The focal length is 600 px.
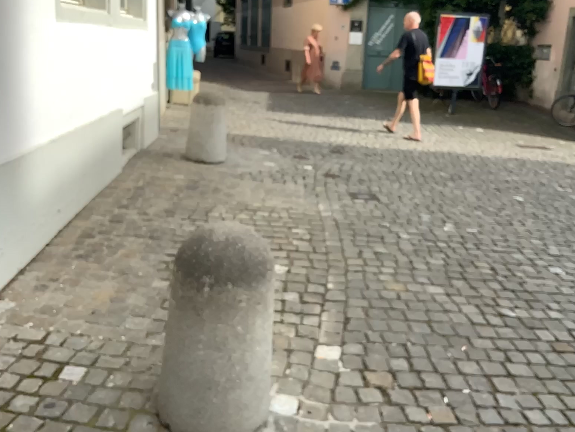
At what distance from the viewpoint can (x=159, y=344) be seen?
2.53 metres

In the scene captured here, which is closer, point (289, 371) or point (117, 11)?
point (289, 371)

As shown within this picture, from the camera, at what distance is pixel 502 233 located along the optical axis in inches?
177

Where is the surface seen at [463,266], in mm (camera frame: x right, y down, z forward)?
(1115, 319, 3729)

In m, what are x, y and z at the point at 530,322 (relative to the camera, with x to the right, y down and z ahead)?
(1.27, 0.55, 3.06)

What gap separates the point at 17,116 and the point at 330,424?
2.05m

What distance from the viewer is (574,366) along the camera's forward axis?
8.75 ft

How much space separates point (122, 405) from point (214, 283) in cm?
63

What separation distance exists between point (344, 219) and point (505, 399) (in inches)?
88.2

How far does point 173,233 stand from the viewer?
3.83m

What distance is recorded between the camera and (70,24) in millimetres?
3622

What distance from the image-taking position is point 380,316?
2969mm

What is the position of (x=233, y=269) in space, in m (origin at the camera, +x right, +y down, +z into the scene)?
(-0.17, 0.17, 1.87)

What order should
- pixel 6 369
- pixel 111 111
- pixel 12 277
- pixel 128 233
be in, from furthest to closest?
pixel 111 111 → pixel 128 233 → pixel 12 277 → pixel 6 369

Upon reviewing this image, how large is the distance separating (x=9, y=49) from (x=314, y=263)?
195 cm

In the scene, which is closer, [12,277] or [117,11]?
[12,277]

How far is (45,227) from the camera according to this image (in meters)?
3.31

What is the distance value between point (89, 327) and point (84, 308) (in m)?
0.19

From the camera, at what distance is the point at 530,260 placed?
13.1ft

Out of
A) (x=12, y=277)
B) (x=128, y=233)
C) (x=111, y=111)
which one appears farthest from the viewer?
(x=111, y=111)

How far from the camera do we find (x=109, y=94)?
4.53 metres

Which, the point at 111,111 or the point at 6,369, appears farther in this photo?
the point at 111,111

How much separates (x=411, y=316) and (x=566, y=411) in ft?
2.82
